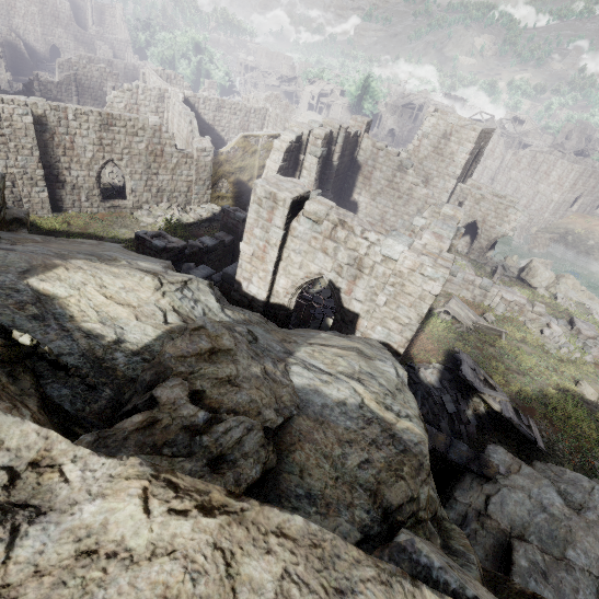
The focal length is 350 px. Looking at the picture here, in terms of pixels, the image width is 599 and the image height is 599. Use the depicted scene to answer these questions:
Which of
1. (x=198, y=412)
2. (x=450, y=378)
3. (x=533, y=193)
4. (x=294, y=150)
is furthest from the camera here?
(x=533, y=193)

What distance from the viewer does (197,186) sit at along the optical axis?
85.3ft

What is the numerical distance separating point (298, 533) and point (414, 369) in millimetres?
15131

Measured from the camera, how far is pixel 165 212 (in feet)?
82.4

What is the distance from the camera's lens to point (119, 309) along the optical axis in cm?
569

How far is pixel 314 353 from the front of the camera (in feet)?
20.2

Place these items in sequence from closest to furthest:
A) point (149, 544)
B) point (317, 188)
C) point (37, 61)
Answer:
1. point (149, 544)
2. point (317, 188)
3. point (37, 61)

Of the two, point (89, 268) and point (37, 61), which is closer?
point (89, 268)

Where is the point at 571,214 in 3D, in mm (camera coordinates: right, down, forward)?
(40176, -12697, 49475)

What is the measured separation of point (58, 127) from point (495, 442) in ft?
90.1

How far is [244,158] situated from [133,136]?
757 cm

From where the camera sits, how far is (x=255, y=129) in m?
35.3

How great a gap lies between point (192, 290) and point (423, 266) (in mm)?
5584

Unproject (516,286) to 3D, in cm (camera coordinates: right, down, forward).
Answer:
(1658, -105, 2594)

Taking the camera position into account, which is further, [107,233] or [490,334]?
[107,233]

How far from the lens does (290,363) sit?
18.7 feet

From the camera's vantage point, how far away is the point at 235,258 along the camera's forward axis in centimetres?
1860

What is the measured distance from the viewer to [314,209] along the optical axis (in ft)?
32.2

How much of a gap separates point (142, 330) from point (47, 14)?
8267cm

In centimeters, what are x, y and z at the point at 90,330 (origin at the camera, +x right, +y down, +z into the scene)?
(-299, 43, 520)

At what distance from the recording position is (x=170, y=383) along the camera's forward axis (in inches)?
146

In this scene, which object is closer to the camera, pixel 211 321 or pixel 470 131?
pixel 211 321

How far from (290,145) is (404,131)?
6162 centimetres
